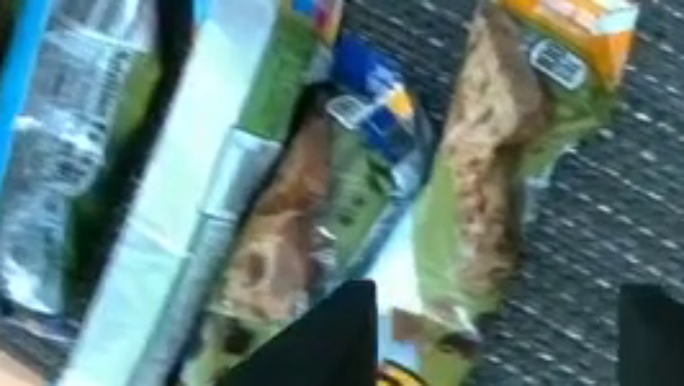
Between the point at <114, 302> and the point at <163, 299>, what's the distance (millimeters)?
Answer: 10 mm.
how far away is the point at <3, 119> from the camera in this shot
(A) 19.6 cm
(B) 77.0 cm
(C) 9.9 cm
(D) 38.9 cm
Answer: (A) 19.6 cm
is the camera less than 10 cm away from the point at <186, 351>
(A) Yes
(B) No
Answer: (B) No
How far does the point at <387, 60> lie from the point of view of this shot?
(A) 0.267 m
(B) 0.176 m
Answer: (B) 0.176 m
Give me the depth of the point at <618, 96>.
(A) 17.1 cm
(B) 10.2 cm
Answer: (A) 17.1 cm
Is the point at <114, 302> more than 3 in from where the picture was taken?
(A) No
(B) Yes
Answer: (B) Yes
